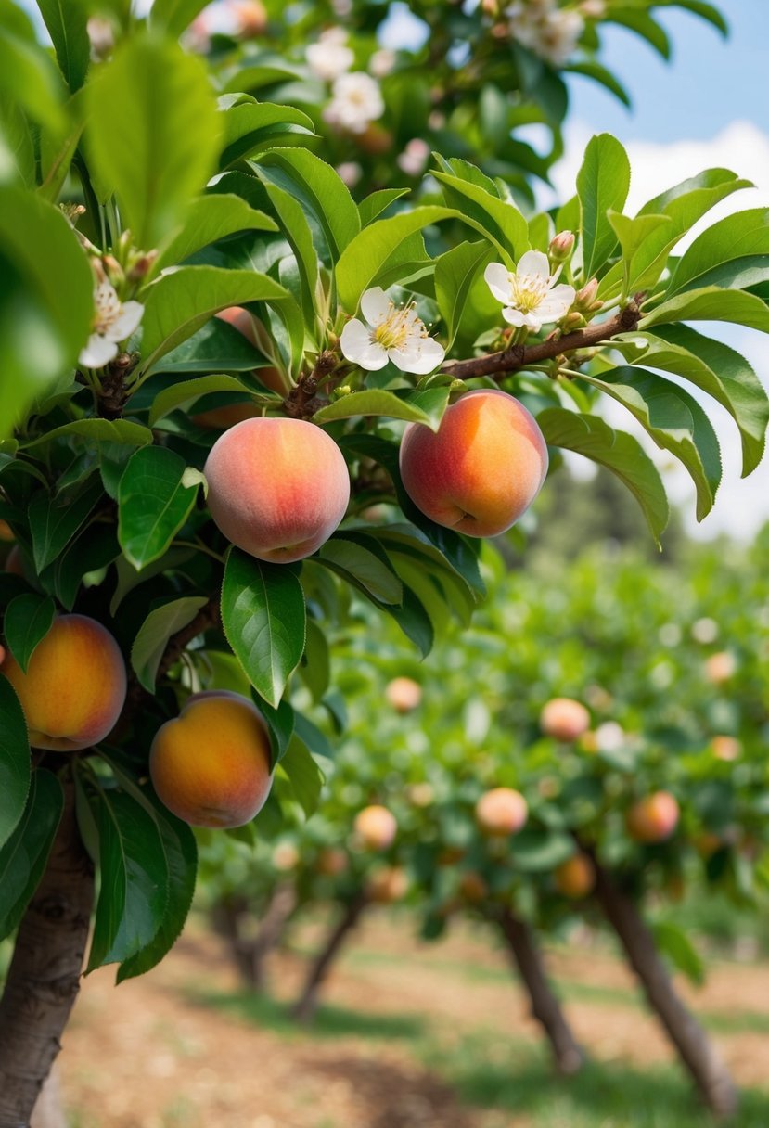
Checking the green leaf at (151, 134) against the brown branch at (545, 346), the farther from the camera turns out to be the brown branch.
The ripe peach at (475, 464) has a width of 70 mm.
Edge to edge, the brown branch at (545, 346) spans 8 mm.
